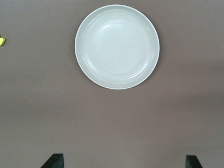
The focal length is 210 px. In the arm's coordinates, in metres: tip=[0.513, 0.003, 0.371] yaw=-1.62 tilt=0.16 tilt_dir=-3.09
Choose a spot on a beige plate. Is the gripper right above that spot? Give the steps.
Beige plate: at (117, 46)
Spot straight below the gripper: (132, 67)
Gap right in the image ≈ -0.035 m
Gap up in the image ≈ 0.052 m
Image right, in the arm's axes = (cos(yaw), sin(yaw)) = (cos(-1.62), sin(-1.62)) = (-0.049, -0.999)
Image up, in the arm's axes = (-sin(yaw), cos(yaw)) = (0.999, -0.049)
Move = gap right × image right + gap up × image up = -0.035 × (-0.049, -0.999) + 0.052 × (0.999, -0.049) = (0.054, 0.032) m
New position = tip + move = (0.513, 0.003) + (0.054, 0.032) = (0.567, 0.035) m
Distance to move = √(0.054² + 0.032²) = 0.063 m
Lined up (within 0.02 m)? 0.063 ≥ 0.02, so no
